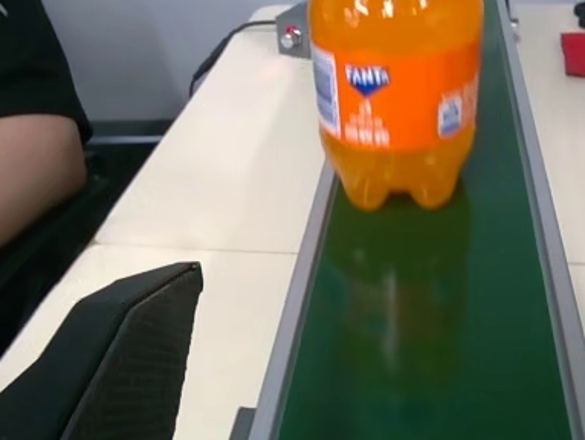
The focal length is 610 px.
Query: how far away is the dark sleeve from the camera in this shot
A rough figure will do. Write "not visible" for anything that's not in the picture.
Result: approx. 51 centimeters
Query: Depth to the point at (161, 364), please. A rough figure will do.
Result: approx. 8 centimeters
